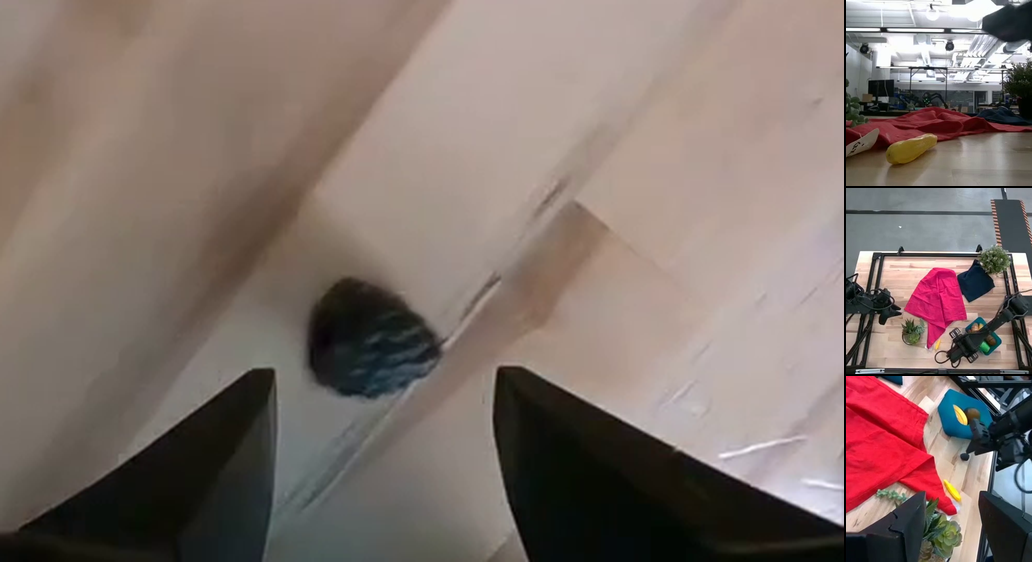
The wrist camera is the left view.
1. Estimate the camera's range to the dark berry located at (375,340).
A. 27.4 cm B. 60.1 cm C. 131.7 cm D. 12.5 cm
D
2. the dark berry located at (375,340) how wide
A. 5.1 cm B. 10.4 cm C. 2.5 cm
C
